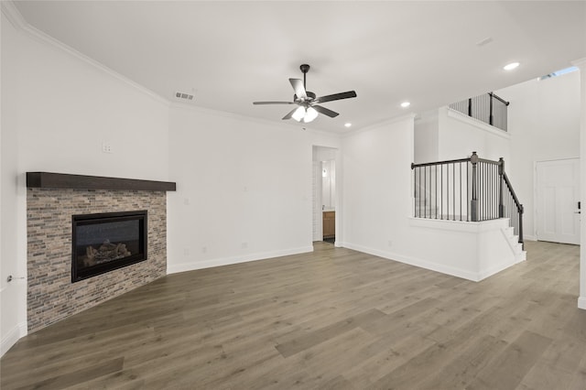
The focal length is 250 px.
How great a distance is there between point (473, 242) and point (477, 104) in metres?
5.25

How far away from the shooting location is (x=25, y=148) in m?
2.45

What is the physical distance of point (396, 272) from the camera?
441 centimetres

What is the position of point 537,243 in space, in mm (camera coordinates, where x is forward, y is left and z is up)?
(6746, -6663, -1333)

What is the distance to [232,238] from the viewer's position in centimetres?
503

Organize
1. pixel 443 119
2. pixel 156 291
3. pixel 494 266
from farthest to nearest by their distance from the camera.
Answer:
pixel 443 119
pixel 494 266
pixel 156 291

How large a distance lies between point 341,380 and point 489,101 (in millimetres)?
9178

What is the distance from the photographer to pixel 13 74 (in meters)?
2.32

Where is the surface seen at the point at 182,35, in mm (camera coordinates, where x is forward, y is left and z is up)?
(2539, 1130, 1636)

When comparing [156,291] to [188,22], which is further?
[156,291]

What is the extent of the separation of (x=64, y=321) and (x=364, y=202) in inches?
218

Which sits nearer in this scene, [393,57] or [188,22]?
[188,22]

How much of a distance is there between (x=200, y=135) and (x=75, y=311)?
3189mm

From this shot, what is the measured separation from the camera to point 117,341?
91.8 inches

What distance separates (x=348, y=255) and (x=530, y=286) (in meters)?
2.98

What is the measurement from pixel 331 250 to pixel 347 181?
183cm

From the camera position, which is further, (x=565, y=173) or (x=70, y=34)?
(x=565, y=173)

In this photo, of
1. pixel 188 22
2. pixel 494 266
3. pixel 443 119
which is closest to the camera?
pixel 188 22

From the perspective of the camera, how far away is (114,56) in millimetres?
2938

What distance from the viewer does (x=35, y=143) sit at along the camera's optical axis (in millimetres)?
2539

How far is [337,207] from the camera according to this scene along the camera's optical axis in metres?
6.72

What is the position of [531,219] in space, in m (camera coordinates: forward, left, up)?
(7.35, -7.07, -0.72)

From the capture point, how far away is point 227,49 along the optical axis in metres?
2.79
